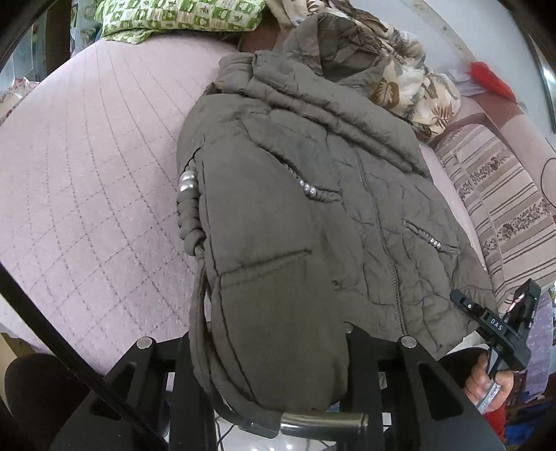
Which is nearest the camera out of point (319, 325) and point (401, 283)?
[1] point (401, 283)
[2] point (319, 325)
2
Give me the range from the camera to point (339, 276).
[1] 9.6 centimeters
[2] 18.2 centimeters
2
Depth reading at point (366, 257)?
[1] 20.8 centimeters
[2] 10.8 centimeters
1
